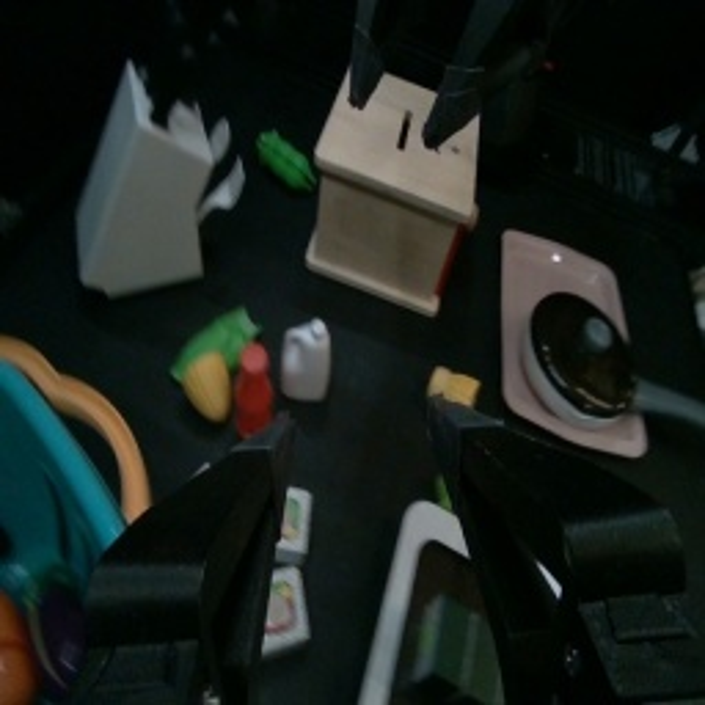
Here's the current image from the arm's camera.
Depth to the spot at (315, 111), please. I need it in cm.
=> 62.1 cm.
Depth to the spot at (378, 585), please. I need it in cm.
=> 33.6 cm.
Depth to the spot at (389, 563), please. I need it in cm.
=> 34.6 cm.
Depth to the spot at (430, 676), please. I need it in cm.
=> 26.0 cm.
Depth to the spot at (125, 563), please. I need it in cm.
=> 7.3 cm.
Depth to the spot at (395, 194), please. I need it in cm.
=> 40.2 cm.
